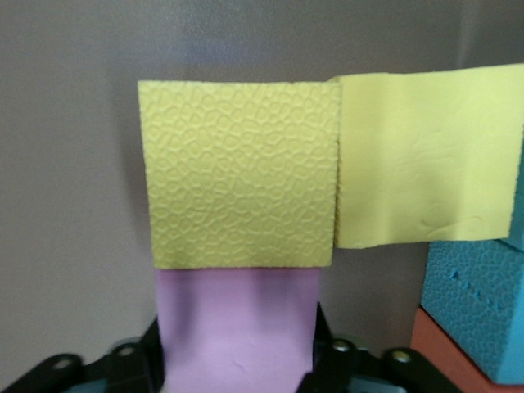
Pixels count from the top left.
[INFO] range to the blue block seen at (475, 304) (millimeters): 138
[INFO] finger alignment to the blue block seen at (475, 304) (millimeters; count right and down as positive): [+104, -16]
